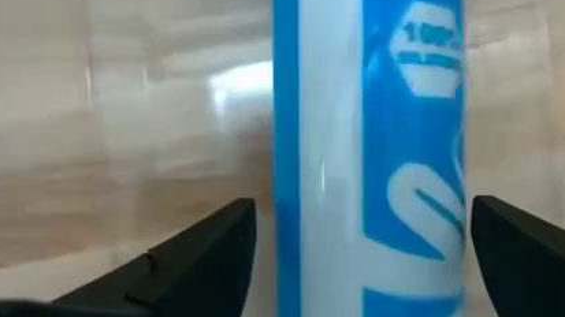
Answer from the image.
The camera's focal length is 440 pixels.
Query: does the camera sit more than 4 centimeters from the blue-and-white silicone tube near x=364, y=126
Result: Yes.
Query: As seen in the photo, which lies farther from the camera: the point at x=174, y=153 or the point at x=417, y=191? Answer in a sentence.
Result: As for the point at x=174, y=153 and the point at x=417, y=191, the farther away is the point at x=174, y=153.
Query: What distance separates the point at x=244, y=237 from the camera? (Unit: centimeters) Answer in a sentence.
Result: The point at x=244, y=237 sits 9.7 centimeters from the camera.
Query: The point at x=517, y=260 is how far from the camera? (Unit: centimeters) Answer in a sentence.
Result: Relative to the camera, the point at x=517, y=260 sits at a depth of 8.0 centimeters.
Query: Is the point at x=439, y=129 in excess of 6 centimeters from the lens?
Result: Yes.
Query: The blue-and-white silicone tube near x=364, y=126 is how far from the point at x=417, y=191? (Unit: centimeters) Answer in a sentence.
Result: The straight-line distance between the point at x=417, y=191 and the blue-and-white silicone tube near x=364, y=126 is 1.7 centimeters.
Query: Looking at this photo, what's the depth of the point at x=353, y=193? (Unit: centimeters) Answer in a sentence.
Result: The point at x=353, y=193 has a depth from the camera of 8.8 centimeters.
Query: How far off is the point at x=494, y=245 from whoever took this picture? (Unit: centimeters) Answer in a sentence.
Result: Along the camera's viewing axis, the point at x=494, y=245 is 8.9 centimeters out.
